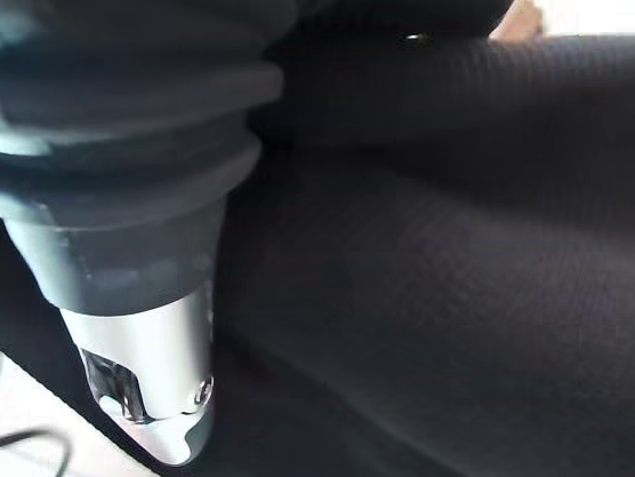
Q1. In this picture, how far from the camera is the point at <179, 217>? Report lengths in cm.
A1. 6.4 centimeters

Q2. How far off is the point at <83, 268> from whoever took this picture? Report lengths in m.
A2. 0.068 meters

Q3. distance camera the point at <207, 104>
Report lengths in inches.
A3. 2.2 inches

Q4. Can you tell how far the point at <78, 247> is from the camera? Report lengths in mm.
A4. 63 millimeters

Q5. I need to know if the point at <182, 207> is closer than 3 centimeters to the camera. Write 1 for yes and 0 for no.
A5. 0

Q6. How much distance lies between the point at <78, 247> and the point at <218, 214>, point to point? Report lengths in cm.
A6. 2.5 centimeters

